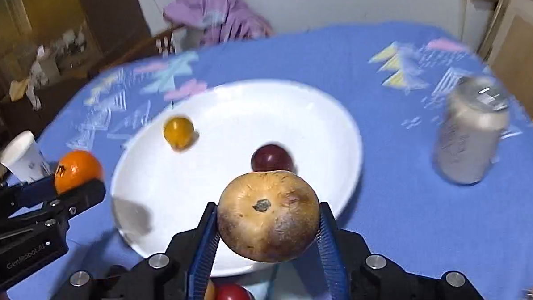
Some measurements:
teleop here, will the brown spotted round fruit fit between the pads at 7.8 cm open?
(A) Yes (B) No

A

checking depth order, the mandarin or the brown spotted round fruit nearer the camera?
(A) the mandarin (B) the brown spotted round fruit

B

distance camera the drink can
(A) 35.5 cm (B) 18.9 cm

B

